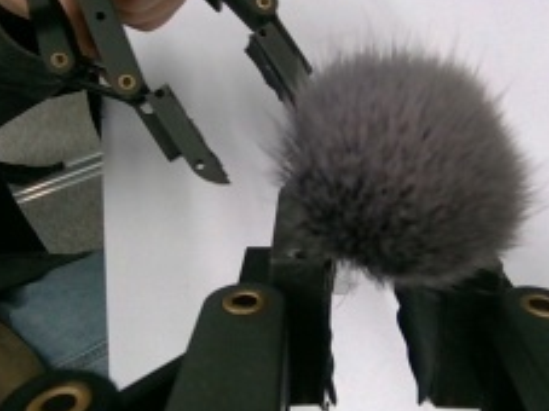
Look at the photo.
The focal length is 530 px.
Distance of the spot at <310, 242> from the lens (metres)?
Around 0.078 m
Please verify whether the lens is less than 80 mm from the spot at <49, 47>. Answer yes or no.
No
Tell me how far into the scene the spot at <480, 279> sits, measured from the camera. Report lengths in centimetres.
Around 7.4 cm
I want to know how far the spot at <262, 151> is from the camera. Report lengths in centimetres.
Around 31.9 cm
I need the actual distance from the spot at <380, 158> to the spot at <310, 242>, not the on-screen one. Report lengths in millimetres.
Around 18 mm
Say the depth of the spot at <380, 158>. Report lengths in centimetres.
Around 6.6 cm
